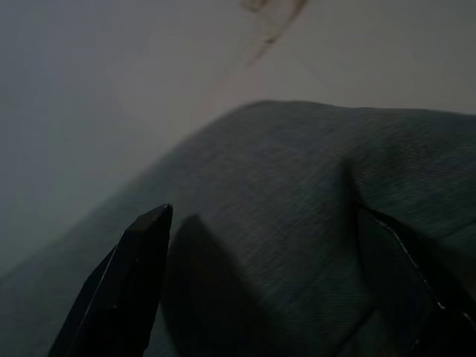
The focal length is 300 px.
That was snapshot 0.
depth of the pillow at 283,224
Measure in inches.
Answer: 3.9
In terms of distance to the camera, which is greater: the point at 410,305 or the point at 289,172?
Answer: point at 289,172
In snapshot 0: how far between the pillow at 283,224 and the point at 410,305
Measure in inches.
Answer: 1.6
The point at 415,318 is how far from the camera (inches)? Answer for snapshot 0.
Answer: 2.8
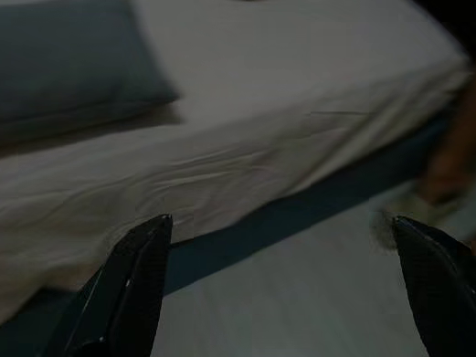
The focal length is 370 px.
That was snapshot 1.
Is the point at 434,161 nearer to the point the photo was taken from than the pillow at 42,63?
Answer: no
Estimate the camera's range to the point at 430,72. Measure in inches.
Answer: 29.5
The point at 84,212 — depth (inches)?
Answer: 22.7
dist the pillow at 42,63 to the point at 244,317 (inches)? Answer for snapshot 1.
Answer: 25.6
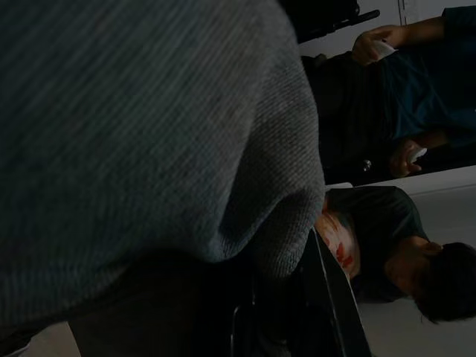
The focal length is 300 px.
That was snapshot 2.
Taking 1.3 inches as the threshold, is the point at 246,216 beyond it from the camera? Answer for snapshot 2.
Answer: yes
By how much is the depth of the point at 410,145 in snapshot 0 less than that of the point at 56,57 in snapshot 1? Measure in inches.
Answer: 15.5
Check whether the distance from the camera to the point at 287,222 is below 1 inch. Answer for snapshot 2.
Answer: no
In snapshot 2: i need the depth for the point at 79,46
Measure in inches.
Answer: 2.0
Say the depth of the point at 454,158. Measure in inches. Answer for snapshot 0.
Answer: 3.7
